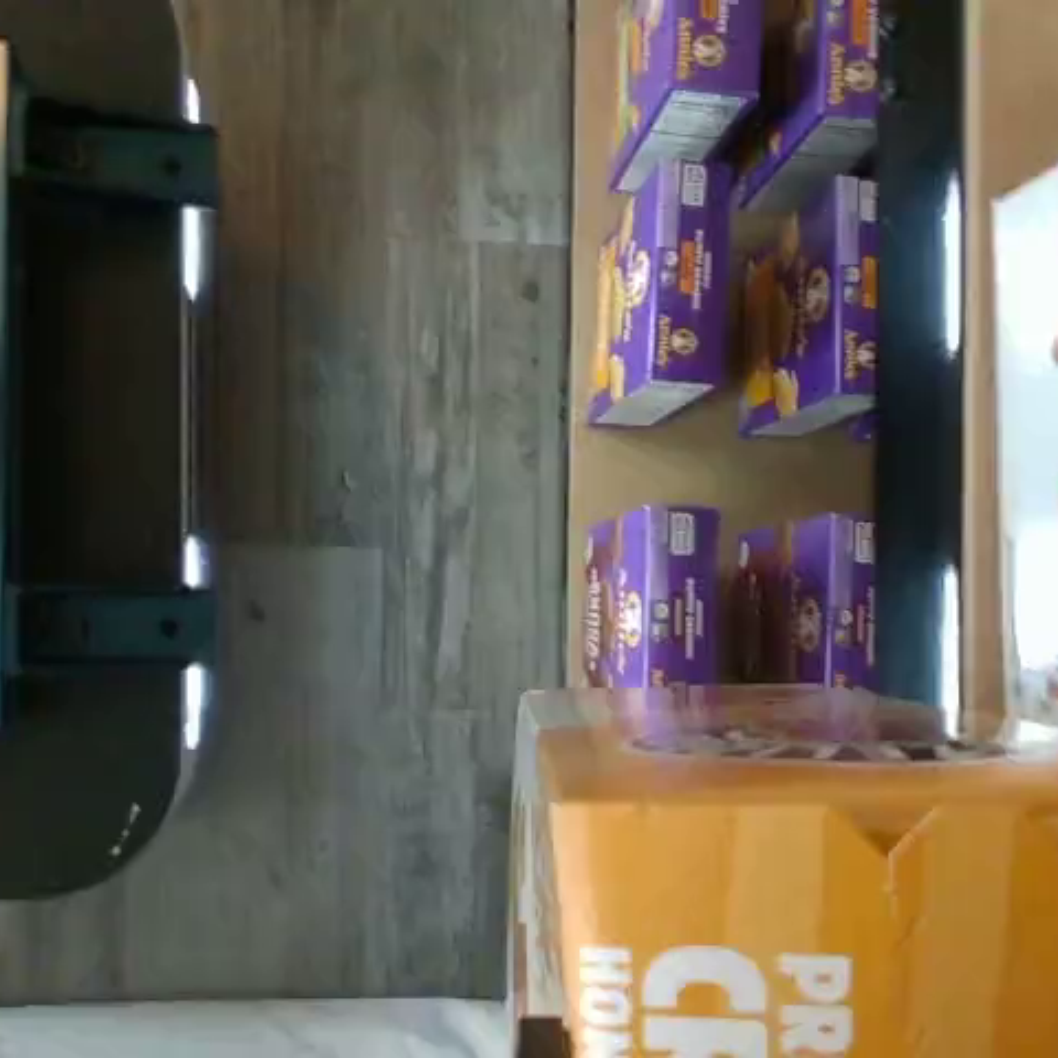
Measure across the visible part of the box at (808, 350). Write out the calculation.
Actual size: about 15.3 cm
Edge pixels: (808, 203), (808, 430)
Size in the image = 430 - 203 = 227 px
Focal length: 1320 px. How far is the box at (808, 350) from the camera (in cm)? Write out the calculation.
Distance = focal length * actual size / size in the image = 1320 * 15.3 / 227 = 89.0 cm
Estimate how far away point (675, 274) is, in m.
0.82
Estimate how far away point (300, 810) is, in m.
1.02
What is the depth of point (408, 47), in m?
1.07
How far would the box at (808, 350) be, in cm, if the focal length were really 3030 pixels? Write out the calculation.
Distance = focal length * actual size / size in the image = 3030 * 15.3 / 227 = 204.2 cm
